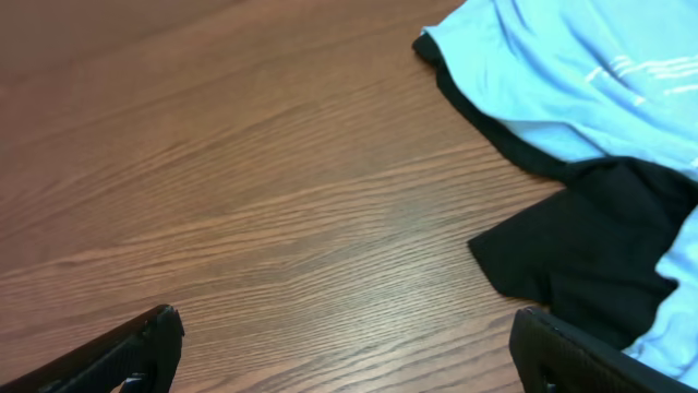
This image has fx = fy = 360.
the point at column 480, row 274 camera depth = 304 millimetres
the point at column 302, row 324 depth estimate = 318 millimetres
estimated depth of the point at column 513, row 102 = 353 millimetres
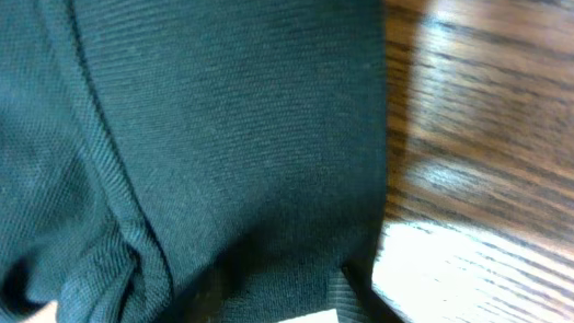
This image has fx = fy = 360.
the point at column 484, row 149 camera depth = 89 millimetres
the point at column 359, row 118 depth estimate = 94 millimetres
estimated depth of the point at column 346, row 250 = 111 millimetres
